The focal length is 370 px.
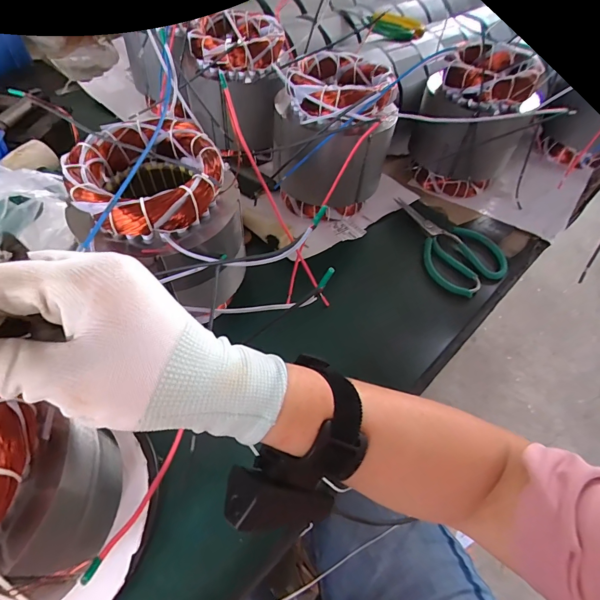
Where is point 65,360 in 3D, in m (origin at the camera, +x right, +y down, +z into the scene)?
(-0.097, 0.025, 0.155)

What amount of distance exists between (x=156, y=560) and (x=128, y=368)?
23.7 centimetres

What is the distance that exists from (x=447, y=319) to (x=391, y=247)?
0.127 m

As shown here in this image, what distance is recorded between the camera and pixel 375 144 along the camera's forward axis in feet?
1.530

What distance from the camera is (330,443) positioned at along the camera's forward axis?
0.690 feet

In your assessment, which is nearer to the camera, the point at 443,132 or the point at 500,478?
the point at 500,478

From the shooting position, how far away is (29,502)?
205mm

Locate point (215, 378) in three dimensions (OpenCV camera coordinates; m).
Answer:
(-0.041, 0.038, 0.180)

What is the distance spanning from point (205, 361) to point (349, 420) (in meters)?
0.094

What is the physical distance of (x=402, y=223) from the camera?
563 millimetres

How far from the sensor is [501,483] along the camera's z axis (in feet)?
0.795

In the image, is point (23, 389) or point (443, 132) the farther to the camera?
point (443, 132)

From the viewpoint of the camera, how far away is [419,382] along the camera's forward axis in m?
0.425

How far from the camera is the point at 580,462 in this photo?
9.20 inches

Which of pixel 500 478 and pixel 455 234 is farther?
pixel 455 234

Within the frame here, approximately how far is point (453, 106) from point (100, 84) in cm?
66.0

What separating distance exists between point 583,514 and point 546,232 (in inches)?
19.55

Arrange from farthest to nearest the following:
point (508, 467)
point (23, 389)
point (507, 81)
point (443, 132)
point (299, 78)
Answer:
point (443, 132), point (507, 81), point (299, 78), point (508, 467), point (23, 389)

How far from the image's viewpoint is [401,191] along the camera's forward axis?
605 mm

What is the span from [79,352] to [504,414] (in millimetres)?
1425

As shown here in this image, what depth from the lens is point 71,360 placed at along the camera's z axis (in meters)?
0.154

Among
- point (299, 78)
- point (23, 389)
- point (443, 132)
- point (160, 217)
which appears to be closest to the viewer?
point (23, 389)

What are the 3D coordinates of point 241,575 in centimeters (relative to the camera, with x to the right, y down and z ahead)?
(-4.9, 22.7, 30.5)
